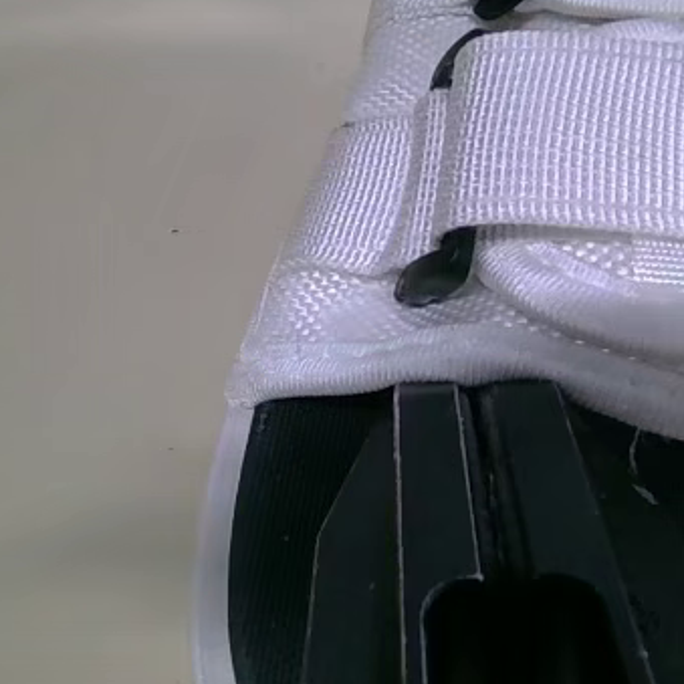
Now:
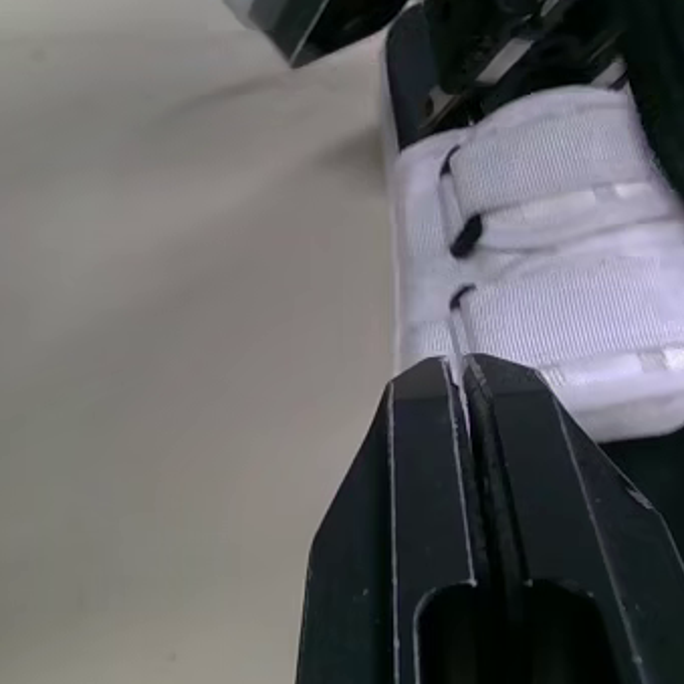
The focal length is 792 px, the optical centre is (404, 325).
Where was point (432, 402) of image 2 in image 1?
on the gripper
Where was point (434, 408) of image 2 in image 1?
on the gripper
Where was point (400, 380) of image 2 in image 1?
on the gripper
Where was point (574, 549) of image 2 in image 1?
on the gripper
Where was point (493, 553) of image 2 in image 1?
on the gripper
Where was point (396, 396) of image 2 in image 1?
on the gripper
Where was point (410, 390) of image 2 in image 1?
on the gripper
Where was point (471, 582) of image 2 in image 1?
on the gripper
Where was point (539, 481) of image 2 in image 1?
on the gripper
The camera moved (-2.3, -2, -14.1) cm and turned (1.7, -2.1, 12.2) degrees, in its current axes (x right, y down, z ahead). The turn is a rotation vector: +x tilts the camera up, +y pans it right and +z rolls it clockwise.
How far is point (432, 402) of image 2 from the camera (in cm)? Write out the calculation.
Same point in image 1: it moves with the camera, so can't triangulate
Estimated depth ≈ 8.0 cm
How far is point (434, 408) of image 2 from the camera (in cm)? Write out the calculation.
Same point in image 1: it moves with the camera, so can't triangulate
Estimated depth ≈ 7.9 cm
